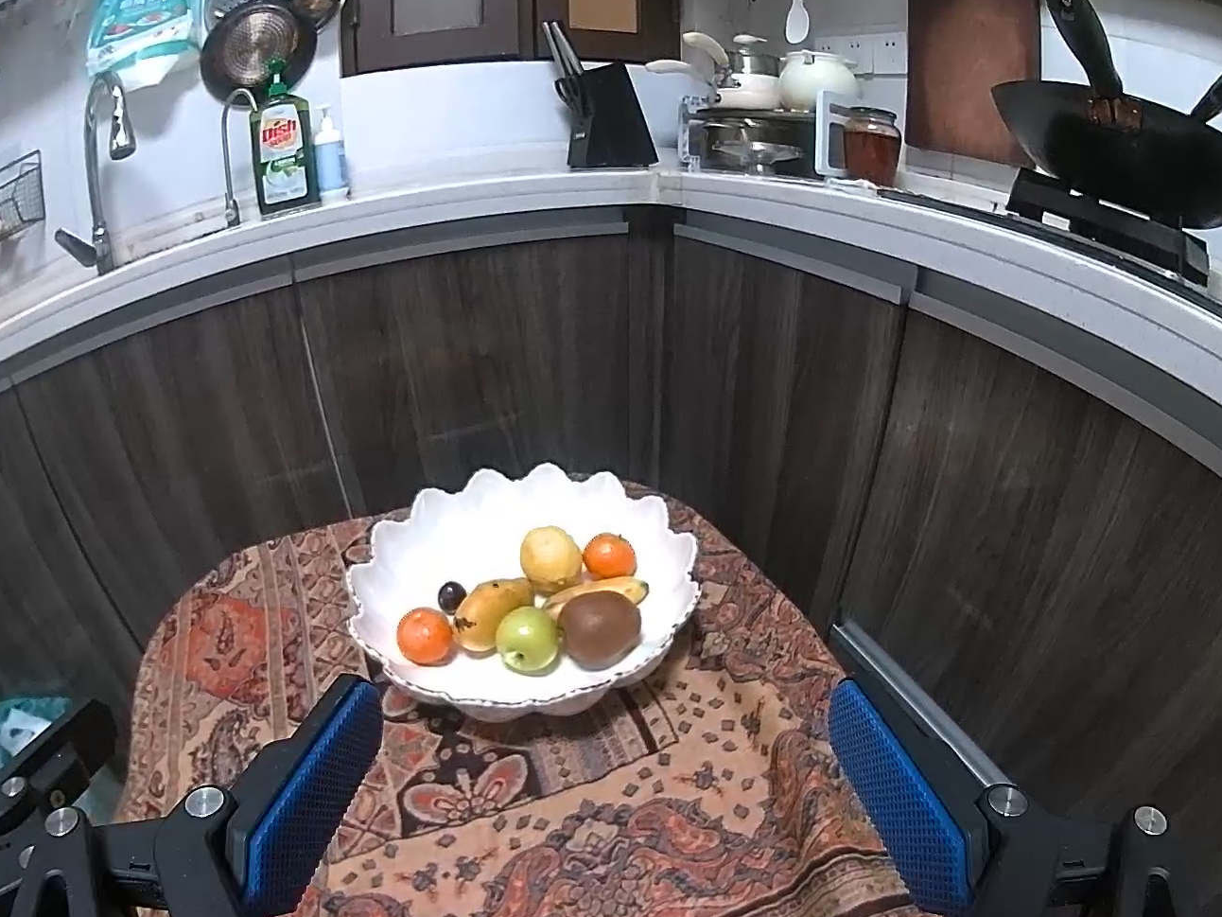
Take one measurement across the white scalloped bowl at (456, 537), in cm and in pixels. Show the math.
True size: about 27.3 cm
Edge pixels: (355, 608), (691, 577)
Size in pixels = sqrt((691 - 355)^2 + (608 - 577)^2) = 337 px
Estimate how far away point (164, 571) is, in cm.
61.8
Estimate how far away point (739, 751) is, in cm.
38.0
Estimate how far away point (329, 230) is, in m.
0.505
